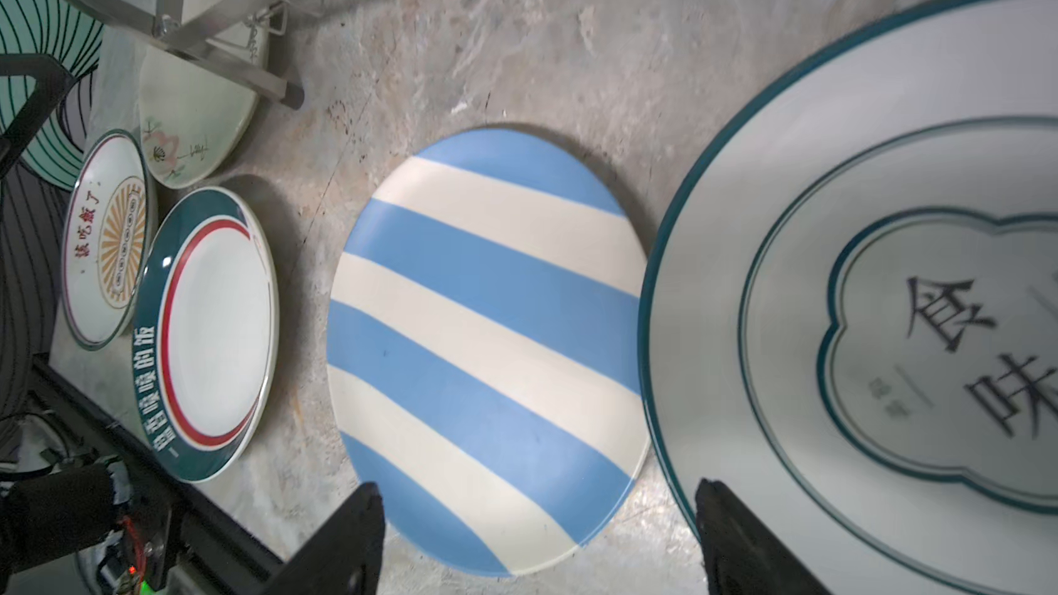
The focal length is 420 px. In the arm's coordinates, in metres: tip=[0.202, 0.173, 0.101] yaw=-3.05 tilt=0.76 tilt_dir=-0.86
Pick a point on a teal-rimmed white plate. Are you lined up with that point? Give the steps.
Teal-rimmed white plate: at (895, 317)
Spot straight below the gripper: (642, 418)
Offset right in the picture ≈ 0.087 m
Offset up in the picture ≈ 0.039 m
Picture right, in the arm's axes = (cos(yaw), sin(yaw)) = (cos(-3.05), sin(-3.05)) = (-0.996, -0.091)
Picture up, in the arm's axes = (-sin(yaw), cos(yaw)) = (0.091, -0.996)
Move = offset right · picture right + offset up · picture up = 0.087 · (-0.996, -0.091) + 0.039 · (0.091, -0.996) = (-0.083, -0.047) m
Goal = tip + move = (0.202, 0.173) + (-0.083, -0.047) = (0.119, 0.126) m
Length of the move = √((-0.083)² + (-0.047)²) = 0.095 m
Lined up (within 0.02 m)? 0.095 ≥ 0.02, so no
